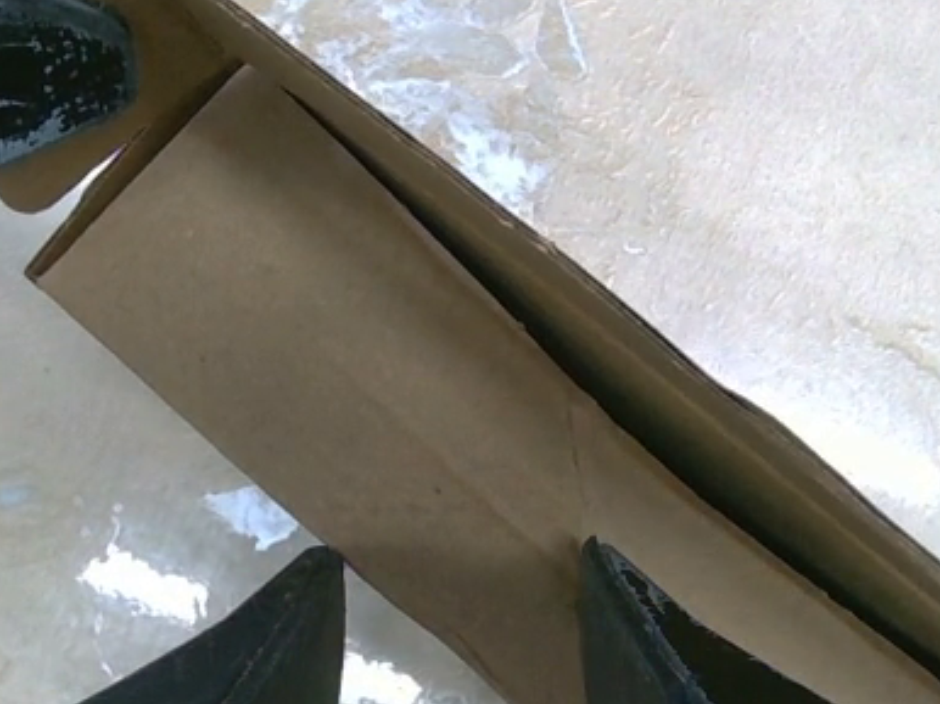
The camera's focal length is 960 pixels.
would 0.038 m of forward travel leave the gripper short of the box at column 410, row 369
No.
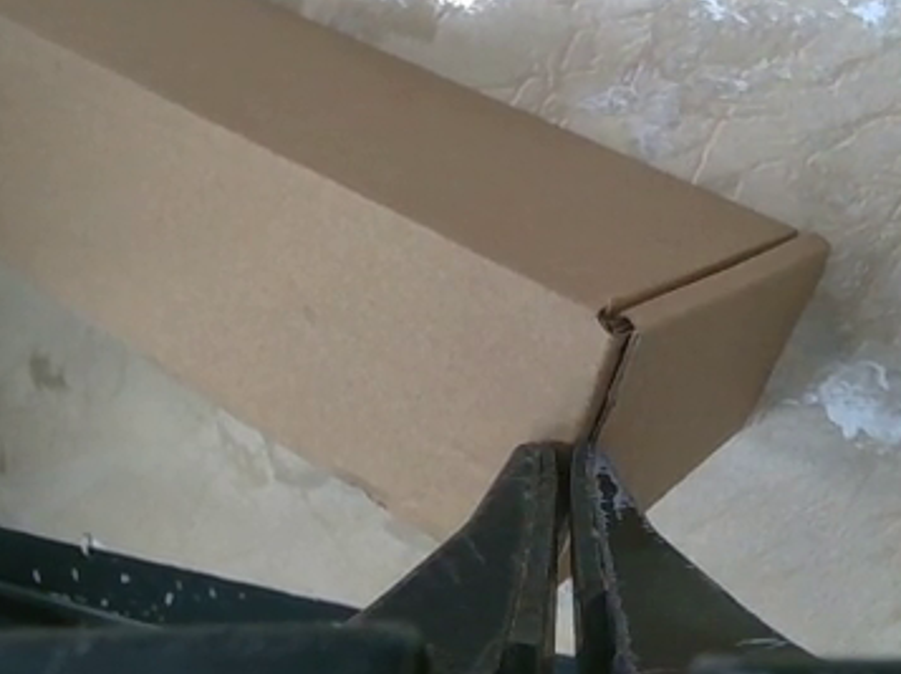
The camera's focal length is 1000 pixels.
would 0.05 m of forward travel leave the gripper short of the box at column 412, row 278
No.
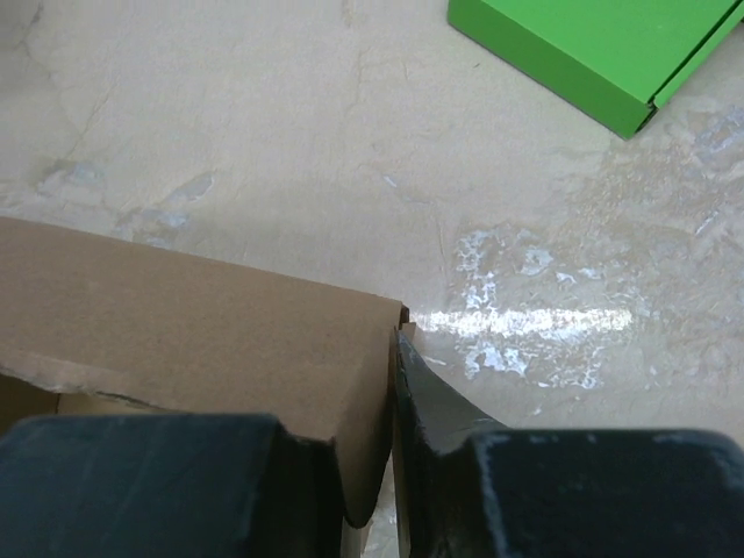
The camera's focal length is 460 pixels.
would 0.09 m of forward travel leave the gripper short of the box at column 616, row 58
Yes.
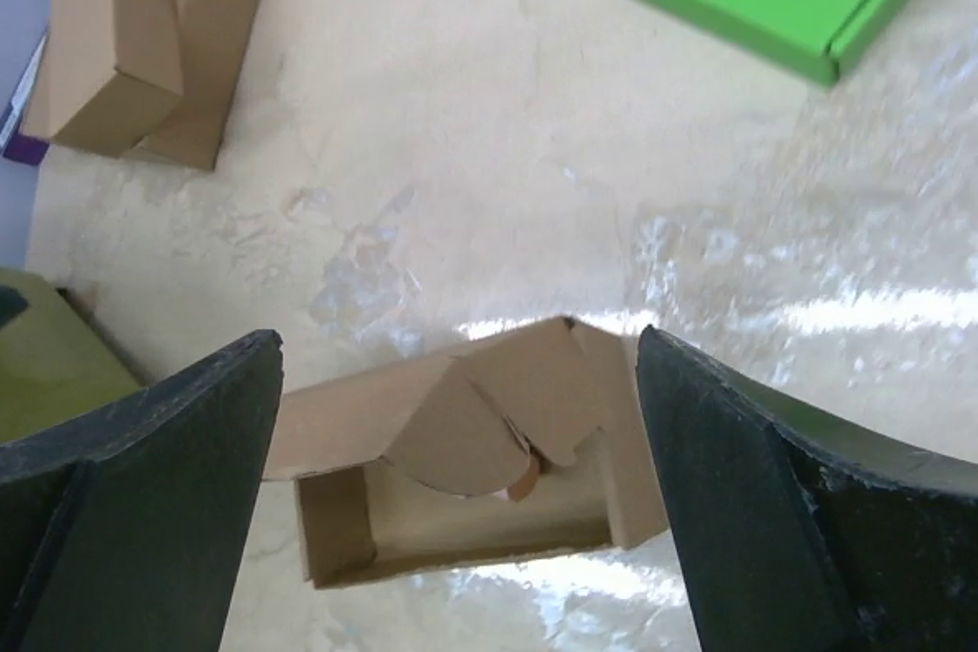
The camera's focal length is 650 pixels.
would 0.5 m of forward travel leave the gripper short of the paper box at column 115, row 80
No.
